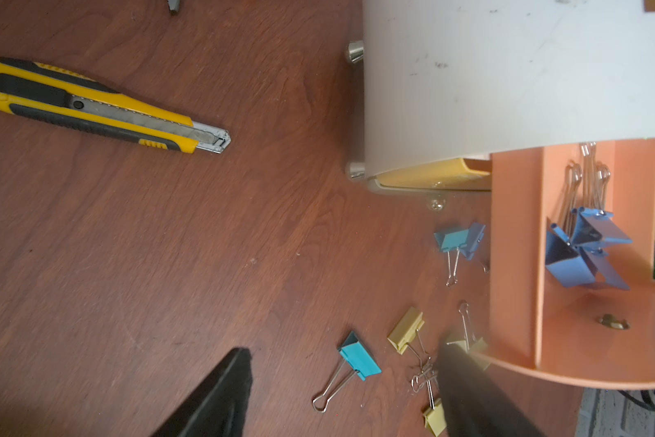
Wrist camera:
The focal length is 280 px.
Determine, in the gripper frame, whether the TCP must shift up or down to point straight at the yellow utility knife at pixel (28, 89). up
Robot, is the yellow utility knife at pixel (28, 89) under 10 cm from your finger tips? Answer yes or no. no
